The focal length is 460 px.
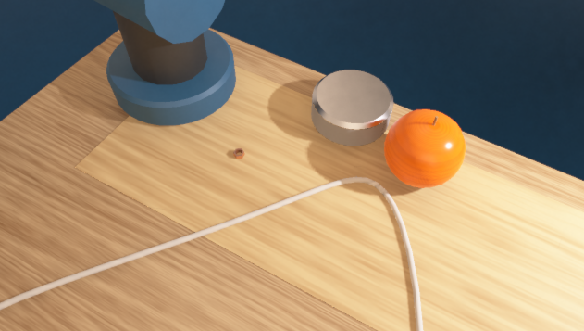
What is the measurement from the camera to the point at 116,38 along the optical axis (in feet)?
1.880

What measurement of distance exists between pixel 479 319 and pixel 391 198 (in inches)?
5.09

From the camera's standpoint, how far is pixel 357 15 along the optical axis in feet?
5.866

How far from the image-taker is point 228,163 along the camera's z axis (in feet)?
1.512

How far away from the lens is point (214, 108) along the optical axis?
49.1cm

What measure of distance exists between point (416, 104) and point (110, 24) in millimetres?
1152

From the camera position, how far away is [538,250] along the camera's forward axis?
40.6 cm

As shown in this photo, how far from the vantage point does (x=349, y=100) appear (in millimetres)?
466

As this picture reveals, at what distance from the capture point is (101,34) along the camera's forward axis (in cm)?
169.2

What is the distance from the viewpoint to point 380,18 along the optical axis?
1.780 meters

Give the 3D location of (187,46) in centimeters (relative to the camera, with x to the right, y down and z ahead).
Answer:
(-10.2, -11.6, 45.1)

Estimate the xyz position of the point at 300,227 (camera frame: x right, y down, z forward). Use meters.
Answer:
(0.008, 0.057, 0.419)

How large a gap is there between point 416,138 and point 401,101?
1161 mm

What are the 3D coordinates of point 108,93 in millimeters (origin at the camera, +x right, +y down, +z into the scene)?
(-204, -80, 518)

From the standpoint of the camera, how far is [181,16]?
15.76 inches
